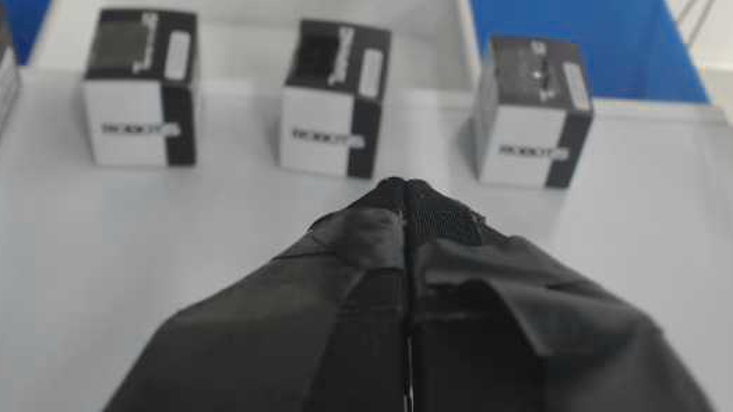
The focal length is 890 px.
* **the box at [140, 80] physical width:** 5 centimeters
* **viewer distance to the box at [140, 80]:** 40 centimeters
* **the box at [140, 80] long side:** 8 centimeters
